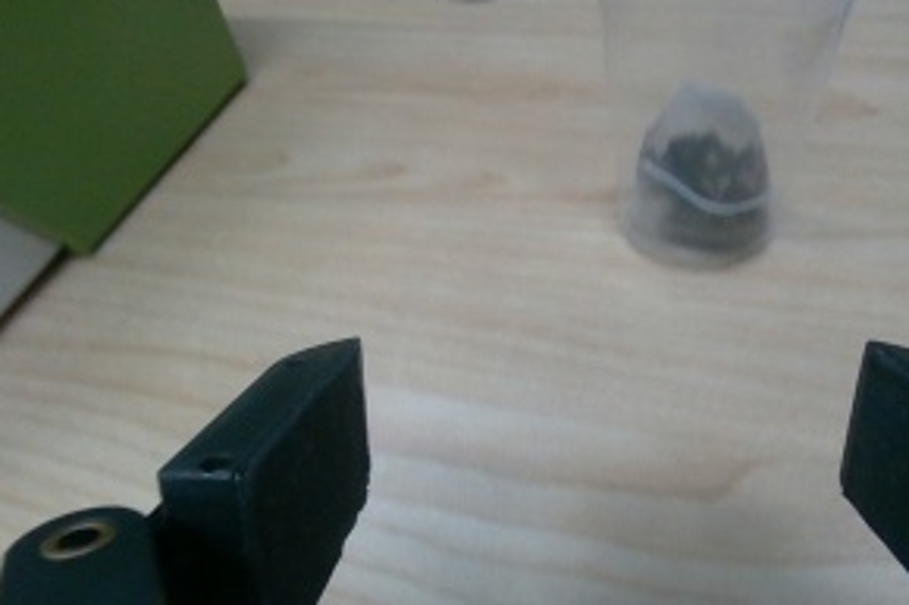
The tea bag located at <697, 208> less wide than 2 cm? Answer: No
